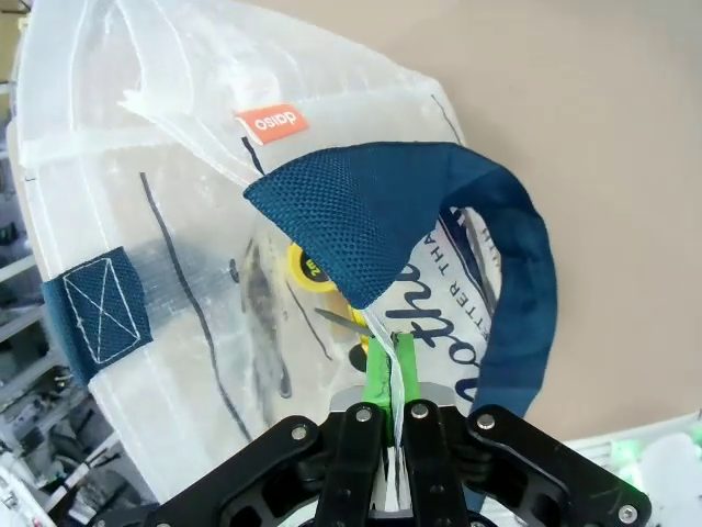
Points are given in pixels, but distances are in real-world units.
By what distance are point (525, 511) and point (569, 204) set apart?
0.317m

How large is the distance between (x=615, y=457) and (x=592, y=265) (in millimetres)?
262

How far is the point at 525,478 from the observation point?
0.082 meters

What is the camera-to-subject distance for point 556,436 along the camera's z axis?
395 mm

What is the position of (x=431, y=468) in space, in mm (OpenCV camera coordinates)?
(17, 45, 83)

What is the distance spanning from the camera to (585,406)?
37.9cm

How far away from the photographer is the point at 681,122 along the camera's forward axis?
0.280 m

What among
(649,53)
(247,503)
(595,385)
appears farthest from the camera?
(595,385)

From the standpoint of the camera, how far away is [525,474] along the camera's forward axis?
0.083 metres

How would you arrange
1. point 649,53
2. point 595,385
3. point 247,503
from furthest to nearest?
point 595,385 > point 649,53 > point 247,503

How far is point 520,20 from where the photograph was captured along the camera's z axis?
0.291m

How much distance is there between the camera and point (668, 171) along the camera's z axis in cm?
29.7

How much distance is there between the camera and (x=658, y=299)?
33.1 centimetres

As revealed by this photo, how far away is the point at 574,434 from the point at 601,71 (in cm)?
39.0

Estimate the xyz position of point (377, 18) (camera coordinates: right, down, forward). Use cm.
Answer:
(2.0, -23.4, 31.7)

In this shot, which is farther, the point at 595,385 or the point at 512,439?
the point at 595,385

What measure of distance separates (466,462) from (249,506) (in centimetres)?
5.8

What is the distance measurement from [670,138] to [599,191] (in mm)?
103

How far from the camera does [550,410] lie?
388 mm

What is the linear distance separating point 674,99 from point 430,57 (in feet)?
0.827

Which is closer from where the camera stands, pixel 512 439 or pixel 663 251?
pixel 512 439

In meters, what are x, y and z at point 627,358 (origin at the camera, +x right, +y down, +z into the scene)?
(0.294, 0.095, 0.354)

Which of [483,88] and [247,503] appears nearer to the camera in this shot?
[247,503]
